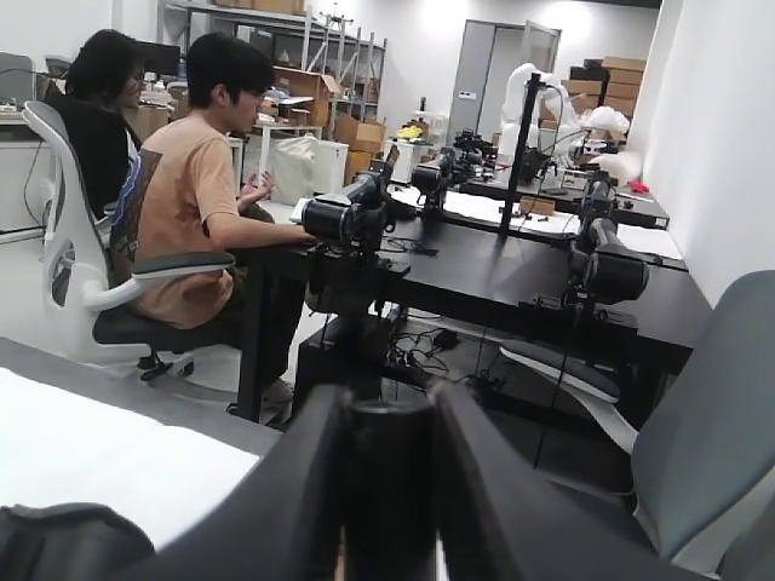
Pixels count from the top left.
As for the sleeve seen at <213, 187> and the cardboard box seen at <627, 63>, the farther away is the cardboard box.
